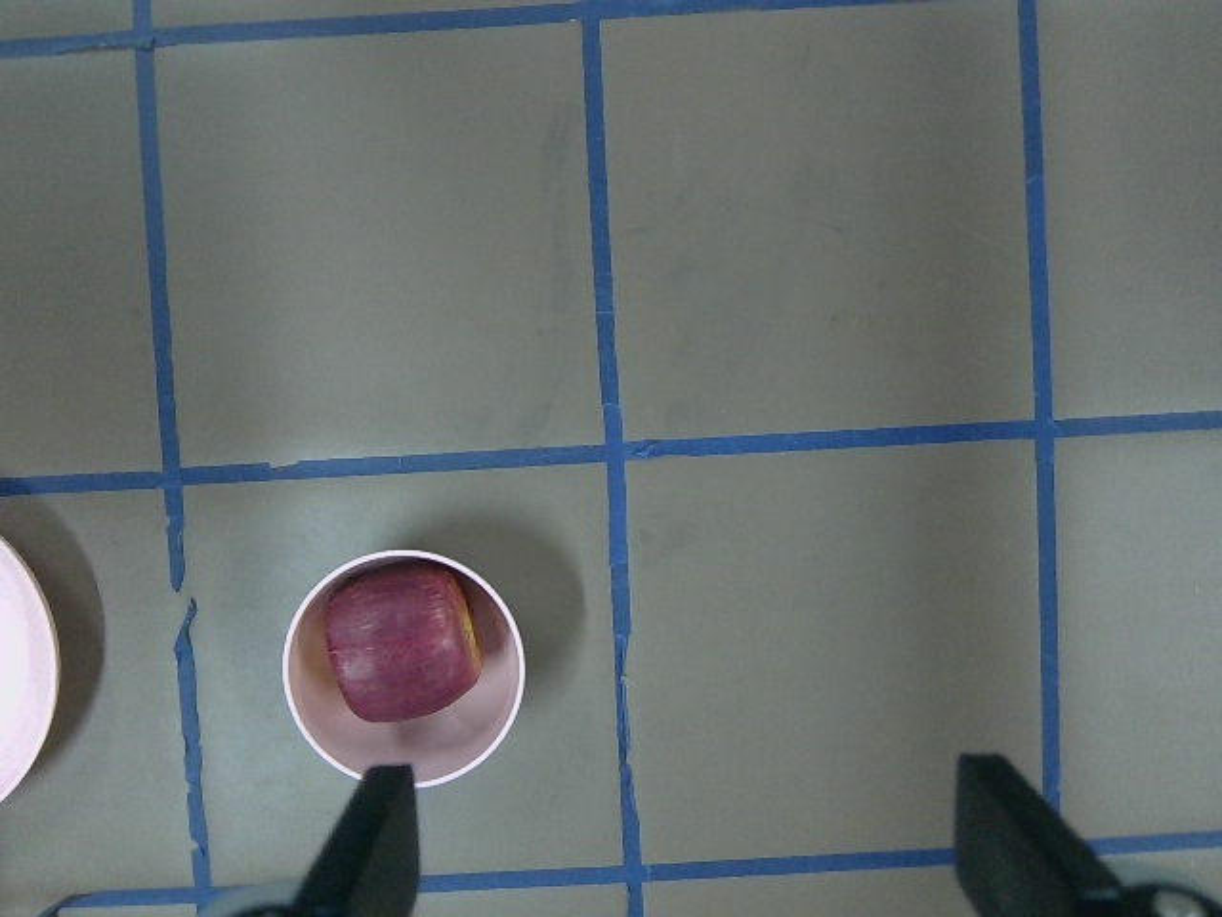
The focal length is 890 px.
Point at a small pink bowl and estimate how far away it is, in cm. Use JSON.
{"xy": [443, 744], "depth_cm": 46.8}
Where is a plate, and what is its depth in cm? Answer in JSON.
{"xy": [27, 631], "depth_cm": 48.3}
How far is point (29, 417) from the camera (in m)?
0.485
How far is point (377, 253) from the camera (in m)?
0.480
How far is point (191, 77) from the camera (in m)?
0.475
